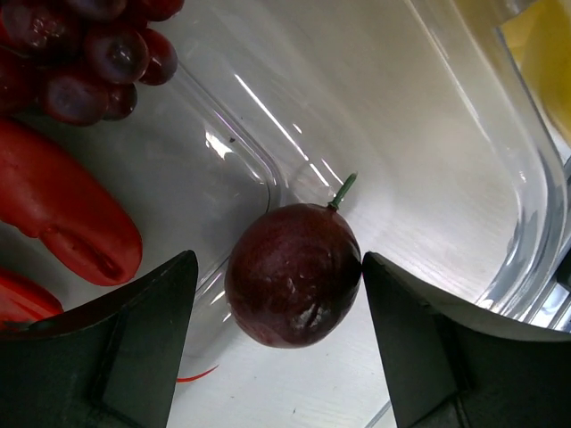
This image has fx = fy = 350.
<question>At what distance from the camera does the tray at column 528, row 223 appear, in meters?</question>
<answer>0.248 m</answer>
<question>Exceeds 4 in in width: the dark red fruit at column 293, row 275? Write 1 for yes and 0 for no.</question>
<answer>0</answer>
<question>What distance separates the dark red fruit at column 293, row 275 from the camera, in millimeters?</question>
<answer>131 mm</answer>
